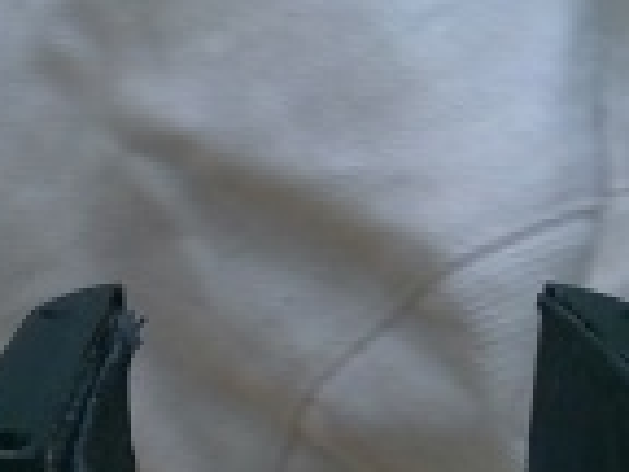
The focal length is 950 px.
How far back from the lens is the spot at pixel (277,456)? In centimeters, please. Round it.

17 centimeters

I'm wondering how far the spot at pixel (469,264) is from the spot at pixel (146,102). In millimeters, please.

62 millimeters

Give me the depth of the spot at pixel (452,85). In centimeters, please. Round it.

17 centimeters

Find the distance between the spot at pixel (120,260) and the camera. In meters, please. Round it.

0.17 meters

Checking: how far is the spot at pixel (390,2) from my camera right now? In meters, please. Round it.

0.17 meters

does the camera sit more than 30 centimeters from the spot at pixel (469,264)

Nope

